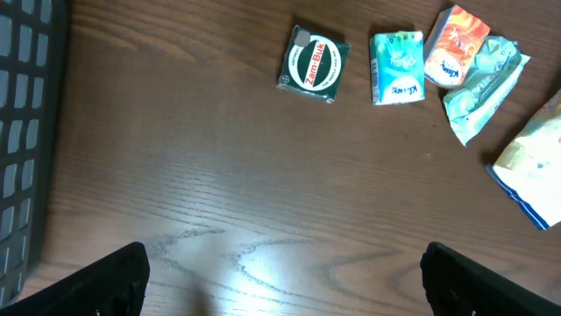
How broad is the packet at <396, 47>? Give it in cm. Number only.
5
